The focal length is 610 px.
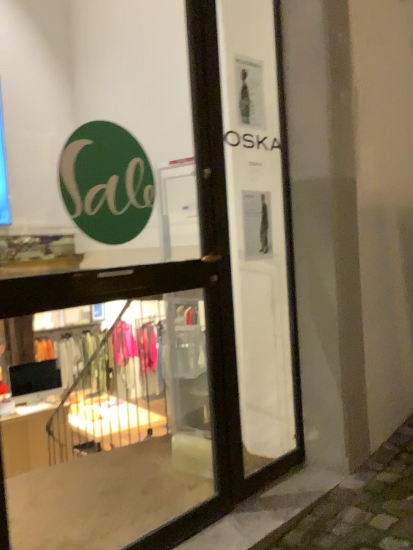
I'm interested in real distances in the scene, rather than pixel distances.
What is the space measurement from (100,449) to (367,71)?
2316 mm

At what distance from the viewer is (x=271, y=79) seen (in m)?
2.83

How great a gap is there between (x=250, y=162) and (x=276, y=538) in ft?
5.50

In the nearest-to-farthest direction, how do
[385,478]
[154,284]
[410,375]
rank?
[154,284] < [385,478] < [410,375]

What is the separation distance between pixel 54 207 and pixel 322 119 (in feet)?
9.15

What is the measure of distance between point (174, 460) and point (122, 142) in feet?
5.44

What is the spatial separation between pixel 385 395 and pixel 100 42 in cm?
322

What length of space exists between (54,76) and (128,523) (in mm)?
3575

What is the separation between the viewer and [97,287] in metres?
1.94

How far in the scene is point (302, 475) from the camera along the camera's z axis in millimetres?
2646

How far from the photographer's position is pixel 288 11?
2.67 m

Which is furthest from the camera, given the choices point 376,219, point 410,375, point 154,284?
point 410,375

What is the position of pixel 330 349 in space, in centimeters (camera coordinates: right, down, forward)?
(55, 33, 269)

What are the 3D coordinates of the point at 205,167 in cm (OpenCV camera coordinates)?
(0, -43, 244)

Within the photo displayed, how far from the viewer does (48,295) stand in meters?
1.80

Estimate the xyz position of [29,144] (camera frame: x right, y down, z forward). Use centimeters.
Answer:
(-134, -98, 464)

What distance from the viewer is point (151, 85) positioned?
13.2 ft

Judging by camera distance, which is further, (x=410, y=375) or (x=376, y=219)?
(x=410, y=375)

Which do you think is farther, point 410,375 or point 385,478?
point 410,375

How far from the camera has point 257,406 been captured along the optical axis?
298cm

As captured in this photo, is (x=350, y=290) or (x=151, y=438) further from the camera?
(x=151, y=438)

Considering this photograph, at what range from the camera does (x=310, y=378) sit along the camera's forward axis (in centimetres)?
273

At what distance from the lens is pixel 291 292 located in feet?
9.05
